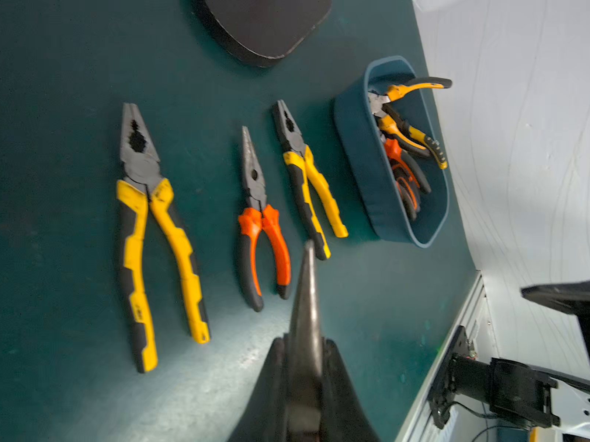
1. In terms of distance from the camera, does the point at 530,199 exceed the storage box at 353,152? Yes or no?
Yes.
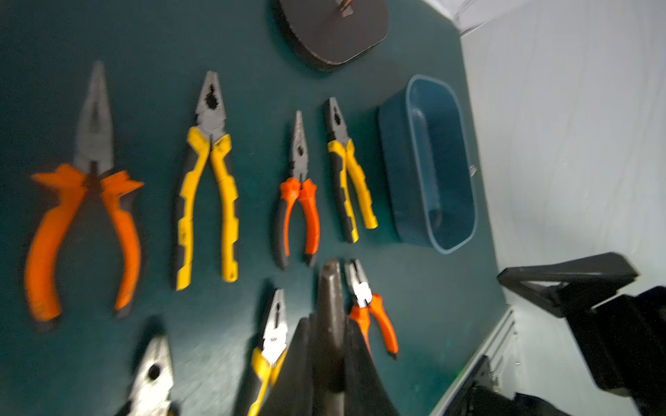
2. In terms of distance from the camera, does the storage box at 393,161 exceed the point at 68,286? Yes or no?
Yes.
